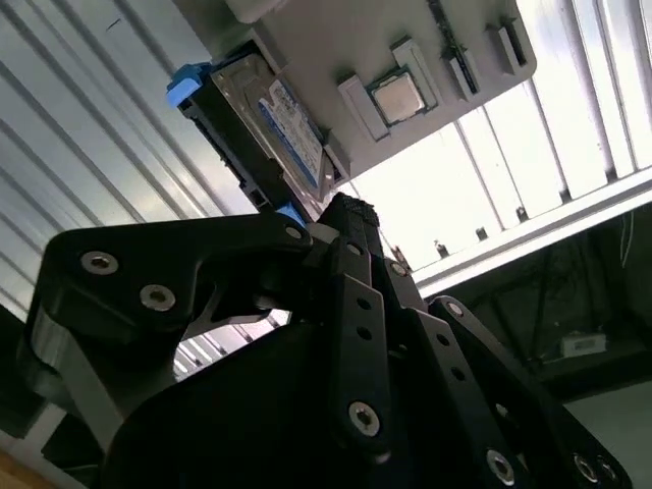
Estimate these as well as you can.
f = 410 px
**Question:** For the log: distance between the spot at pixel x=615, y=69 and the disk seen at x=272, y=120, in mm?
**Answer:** 279

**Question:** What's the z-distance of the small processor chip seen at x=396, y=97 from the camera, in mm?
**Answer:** 311

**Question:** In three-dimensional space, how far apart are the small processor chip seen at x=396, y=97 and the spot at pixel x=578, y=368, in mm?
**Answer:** 1613

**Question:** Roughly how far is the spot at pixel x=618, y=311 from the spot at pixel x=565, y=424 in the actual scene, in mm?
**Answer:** 1674

